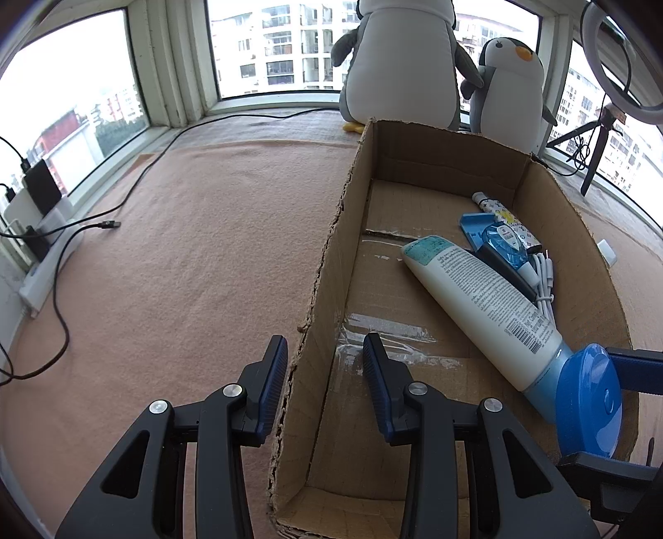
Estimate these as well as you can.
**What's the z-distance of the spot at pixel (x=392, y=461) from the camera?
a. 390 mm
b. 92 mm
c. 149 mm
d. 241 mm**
b

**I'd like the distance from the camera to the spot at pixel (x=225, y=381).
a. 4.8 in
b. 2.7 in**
a

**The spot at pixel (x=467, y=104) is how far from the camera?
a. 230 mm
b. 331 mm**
b

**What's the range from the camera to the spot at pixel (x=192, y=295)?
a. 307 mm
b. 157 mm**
b

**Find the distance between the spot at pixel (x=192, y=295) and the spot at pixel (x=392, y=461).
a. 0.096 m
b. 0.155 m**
b

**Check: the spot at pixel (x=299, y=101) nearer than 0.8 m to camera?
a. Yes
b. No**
a

